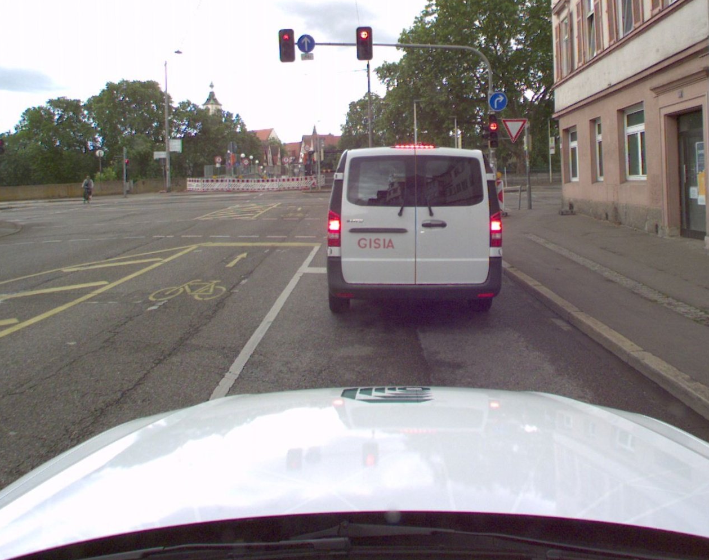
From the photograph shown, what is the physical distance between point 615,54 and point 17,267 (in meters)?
14.0

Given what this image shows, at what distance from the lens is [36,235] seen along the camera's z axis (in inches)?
629

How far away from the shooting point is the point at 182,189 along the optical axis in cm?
4857

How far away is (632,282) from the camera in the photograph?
24.7ft

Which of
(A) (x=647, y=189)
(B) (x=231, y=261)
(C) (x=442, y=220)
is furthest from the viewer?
(A) (x=647, y=189)

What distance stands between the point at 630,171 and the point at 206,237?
10.7 metres

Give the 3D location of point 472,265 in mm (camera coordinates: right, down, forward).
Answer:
(1229, -169, 5623)

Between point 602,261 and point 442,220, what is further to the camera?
point 602,261

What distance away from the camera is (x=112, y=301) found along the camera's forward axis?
716 centimetres

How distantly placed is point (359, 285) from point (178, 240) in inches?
329

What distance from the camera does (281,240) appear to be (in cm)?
1283

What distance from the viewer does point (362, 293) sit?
18.3ft

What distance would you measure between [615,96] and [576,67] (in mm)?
3229

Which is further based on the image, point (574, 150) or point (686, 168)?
point (574, 150)

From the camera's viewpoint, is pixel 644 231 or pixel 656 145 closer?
pixel 656 145

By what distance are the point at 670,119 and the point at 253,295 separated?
916 centimetres

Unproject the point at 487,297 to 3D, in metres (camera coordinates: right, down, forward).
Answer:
(1.36, 0.15, 5.56)

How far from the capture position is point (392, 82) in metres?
44.6

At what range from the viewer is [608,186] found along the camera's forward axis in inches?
562

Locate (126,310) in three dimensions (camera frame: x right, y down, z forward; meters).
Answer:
(-2.67, 0.30, 6.75)

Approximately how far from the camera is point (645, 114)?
11491mm

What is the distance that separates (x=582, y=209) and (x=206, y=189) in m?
35.7

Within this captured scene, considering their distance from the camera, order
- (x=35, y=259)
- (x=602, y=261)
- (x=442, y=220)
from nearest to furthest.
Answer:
(x=442, y=220) → (x=602, y=261) → (x=35, y=259)
